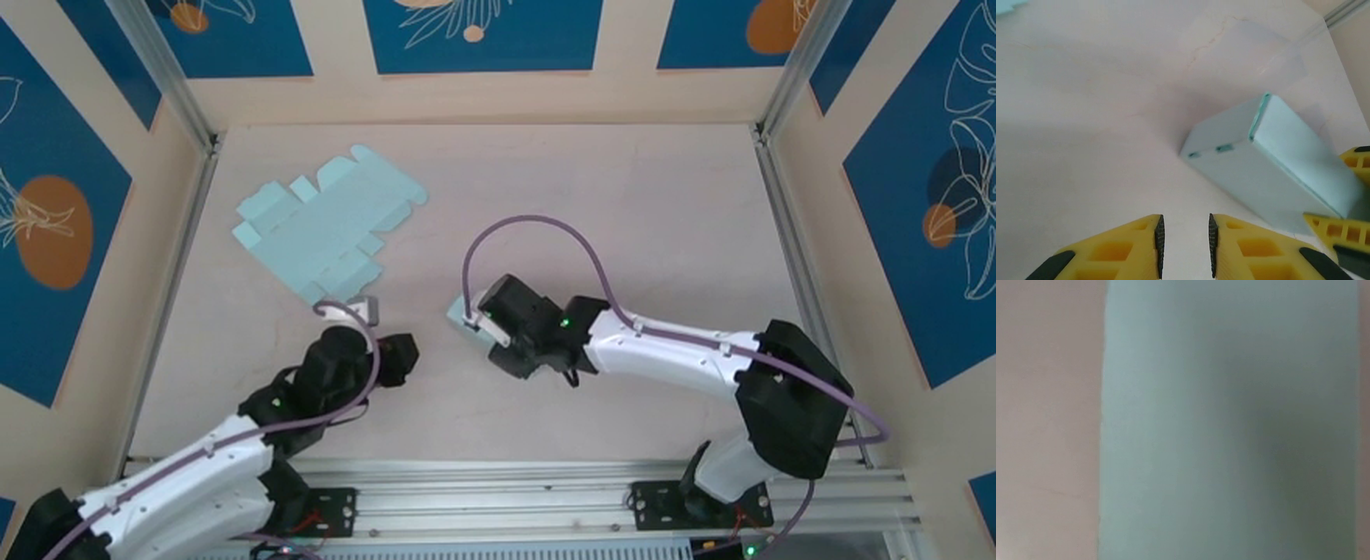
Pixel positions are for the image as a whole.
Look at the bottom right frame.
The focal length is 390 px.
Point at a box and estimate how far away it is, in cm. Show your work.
Pixel: (1229, 432)
Edge pixels: (1101, 450), (1356, 453)
Apparent size = √((1356 − 1101)² + (453 − 450)²) = 255 px
Actual size ≈ 4.0 cm
Distance from the camera = focal length × actual size / apparent size = 390 × 4.0 / 255 = 6.1 cm
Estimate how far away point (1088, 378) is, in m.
0.157
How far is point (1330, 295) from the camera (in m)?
0.063
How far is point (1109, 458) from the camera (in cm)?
6.0
